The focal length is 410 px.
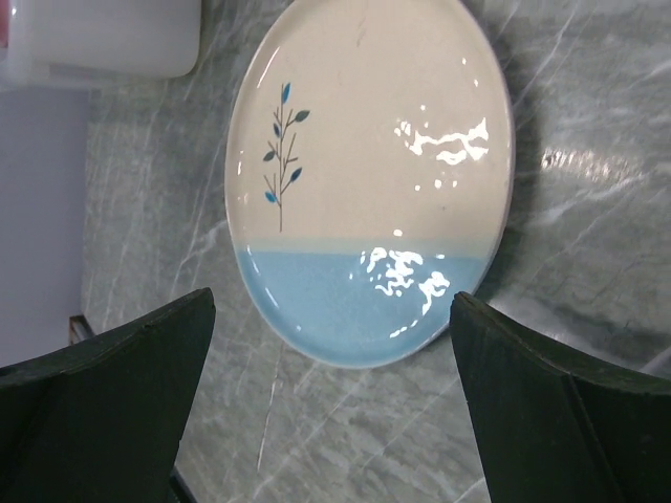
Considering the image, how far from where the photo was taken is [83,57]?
280 mm

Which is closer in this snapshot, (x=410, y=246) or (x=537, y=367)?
(x=537, y=367)

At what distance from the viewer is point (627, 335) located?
0.144 metres

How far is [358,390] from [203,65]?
28.8 centimetres

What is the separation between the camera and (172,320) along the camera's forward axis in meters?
0.114

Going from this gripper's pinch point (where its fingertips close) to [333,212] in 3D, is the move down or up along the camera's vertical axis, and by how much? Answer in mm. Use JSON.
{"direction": "up", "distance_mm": 40}

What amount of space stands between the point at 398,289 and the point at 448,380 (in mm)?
49

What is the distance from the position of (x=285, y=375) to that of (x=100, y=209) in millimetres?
433

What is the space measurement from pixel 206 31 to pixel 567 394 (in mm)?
369

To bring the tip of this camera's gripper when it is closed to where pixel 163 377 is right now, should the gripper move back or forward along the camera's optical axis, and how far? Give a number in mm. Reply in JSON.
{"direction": "back", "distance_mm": 41}

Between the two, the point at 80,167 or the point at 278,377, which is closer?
the point at 278,377

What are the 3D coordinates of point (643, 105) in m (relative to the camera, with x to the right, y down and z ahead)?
(0.101, -0.048, 0.137)

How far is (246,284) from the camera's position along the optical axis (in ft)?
0.936

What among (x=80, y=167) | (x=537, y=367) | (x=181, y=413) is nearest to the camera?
(x=537, y=367)

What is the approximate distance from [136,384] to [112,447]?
14mm

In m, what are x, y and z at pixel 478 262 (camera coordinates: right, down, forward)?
(0.057, 0.006, 0.174)

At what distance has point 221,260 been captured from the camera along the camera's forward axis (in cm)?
33.7

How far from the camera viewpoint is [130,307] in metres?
0.500

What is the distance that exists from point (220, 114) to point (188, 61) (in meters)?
0.059

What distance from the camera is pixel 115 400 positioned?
0.285ft

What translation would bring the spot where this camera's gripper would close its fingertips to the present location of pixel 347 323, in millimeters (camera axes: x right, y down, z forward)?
(8, 24, 85)

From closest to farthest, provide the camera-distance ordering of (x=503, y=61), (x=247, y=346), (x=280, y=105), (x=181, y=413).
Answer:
(x=181, y=413)
(x=503, y=61)
(x=280, y=105)
(x=247, y=346)

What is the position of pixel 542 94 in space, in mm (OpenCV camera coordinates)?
(78, -60, 159)

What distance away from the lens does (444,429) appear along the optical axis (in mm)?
198

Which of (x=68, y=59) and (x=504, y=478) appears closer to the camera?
(x=504, y=478)

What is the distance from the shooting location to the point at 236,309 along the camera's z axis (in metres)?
0.326

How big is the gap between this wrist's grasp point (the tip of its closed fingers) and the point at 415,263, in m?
0.067
